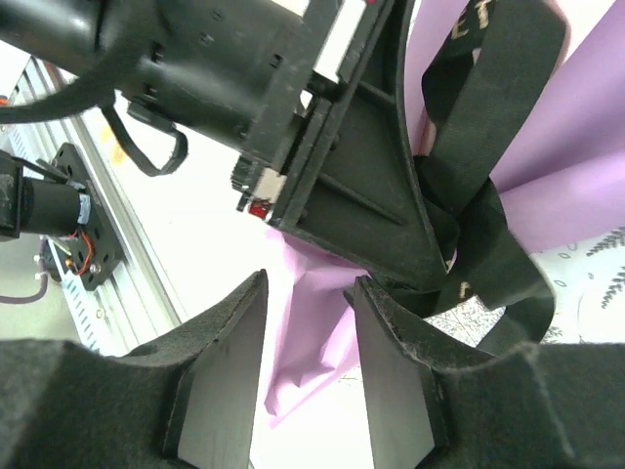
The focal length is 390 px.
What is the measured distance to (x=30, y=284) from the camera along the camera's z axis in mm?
521

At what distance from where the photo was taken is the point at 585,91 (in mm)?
188

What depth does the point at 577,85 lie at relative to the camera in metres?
0.189

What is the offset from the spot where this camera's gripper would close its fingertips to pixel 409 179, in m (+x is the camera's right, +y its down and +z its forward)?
(0.040, -0.041, 0.005)

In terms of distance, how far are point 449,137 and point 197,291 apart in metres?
0.276

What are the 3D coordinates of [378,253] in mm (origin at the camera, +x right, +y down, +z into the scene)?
(26, 8, 154)

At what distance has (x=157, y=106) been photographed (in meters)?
0.136

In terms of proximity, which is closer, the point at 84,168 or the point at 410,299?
the point at 410,299

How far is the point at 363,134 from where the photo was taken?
0.147 metres

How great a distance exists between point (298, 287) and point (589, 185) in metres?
0.150

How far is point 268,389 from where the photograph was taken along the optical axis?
205 mm

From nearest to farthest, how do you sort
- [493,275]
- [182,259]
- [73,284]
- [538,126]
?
[493,275] < [538,126] < [182,259] < [73,284]

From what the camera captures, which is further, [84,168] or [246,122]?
[84,168]

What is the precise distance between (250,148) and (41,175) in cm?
43.2

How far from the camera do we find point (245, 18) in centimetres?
12.3

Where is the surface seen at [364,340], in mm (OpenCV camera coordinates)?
(15, 32, 114)

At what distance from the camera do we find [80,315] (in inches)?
17.85

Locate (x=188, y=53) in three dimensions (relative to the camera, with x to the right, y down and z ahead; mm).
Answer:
(-40, -58, 123)

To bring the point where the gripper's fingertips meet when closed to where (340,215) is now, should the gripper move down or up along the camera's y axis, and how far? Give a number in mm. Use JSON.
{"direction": "up", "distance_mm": 26}

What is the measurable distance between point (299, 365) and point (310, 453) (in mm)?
113

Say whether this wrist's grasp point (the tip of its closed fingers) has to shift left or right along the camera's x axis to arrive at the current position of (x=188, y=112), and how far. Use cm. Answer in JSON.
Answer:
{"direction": "left", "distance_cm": 4.2}

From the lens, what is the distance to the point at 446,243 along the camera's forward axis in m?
0.168

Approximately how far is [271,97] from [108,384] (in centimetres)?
9.6

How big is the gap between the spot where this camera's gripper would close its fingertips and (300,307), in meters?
0.064

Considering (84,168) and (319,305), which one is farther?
(84,168)

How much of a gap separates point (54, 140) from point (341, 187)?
0.550 m

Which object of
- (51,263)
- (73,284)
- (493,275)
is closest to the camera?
(493,275)
